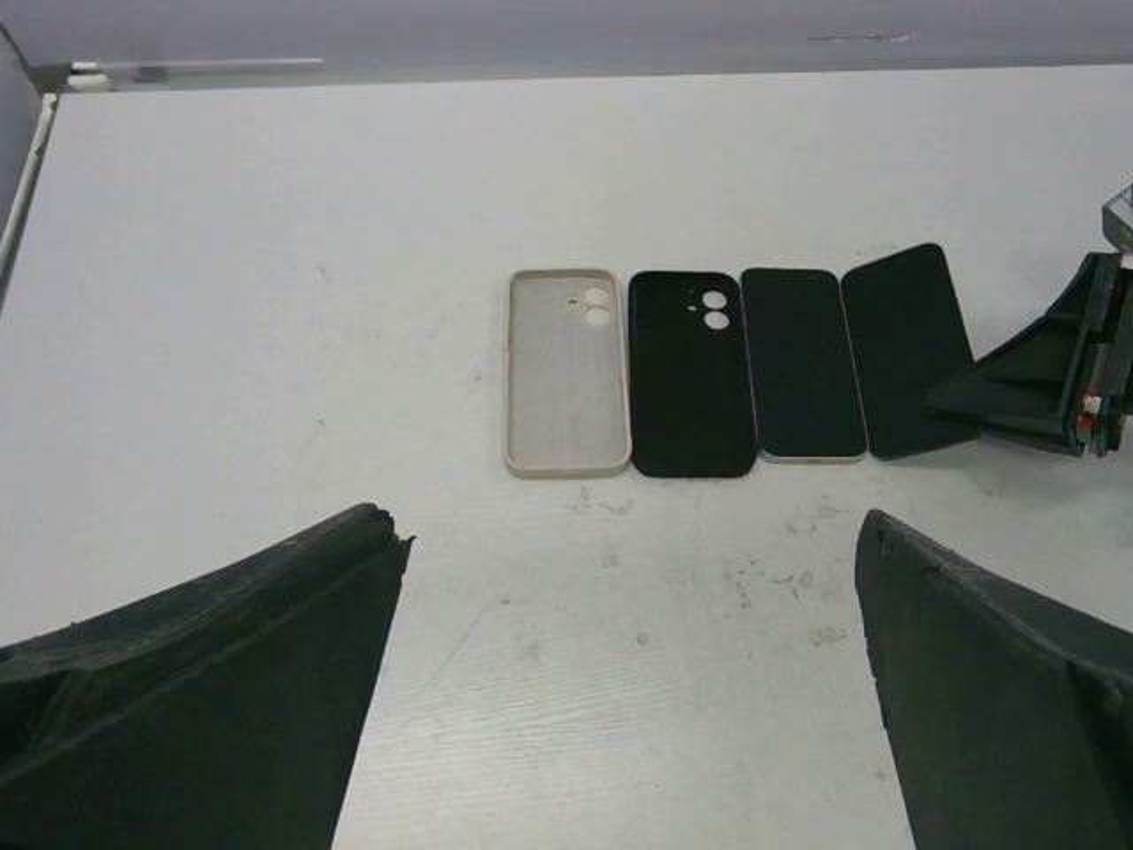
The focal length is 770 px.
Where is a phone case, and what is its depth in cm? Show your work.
Pixel: (565, 337)
Opposite edges: (507, 374), (625, 374)
Span in pixels = 625 - 507 = 118 px
Real span ≈ 7.5 cm
Distance = focal length · real span / span in pixels = 770 · 7.5 / 118 = 48.9 cm
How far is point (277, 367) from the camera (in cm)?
47.3
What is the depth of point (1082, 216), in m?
0.602
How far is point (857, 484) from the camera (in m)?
0.468
